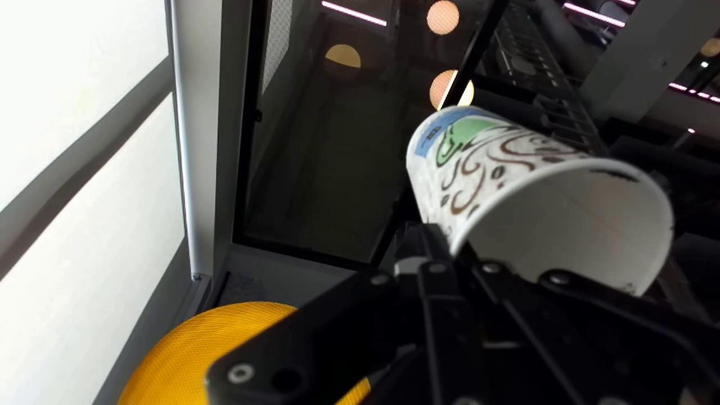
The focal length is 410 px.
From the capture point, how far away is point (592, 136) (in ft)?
10.848

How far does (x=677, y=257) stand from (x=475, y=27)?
81.65 inches

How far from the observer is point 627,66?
3.283 metres

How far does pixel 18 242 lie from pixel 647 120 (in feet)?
13.990

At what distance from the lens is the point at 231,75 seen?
108.1 centimetres

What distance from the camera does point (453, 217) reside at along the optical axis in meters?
0.150

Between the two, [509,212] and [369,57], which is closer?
[509,212]

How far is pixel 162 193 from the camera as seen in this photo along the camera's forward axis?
1.076m

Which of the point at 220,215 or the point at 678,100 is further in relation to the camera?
the point at 678,100

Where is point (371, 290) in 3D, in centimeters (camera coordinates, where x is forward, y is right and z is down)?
(11.3, 0.2, 2.4)

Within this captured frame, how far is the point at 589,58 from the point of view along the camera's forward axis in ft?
13.750

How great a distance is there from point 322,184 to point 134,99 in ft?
2.856

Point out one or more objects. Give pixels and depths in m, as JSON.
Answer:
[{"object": "paper coffee cup", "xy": [484, 151], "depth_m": 0.161}]

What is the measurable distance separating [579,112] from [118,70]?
364.1 centimetres

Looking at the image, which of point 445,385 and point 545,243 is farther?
point 545,243

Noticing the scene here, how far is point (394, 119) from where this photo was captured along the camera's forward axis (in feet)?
4.819

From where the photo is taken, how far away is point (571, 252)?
0.196 metres

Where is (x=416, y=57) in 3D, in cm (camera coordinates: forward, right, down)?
(134.0, 17.3, -47.7)
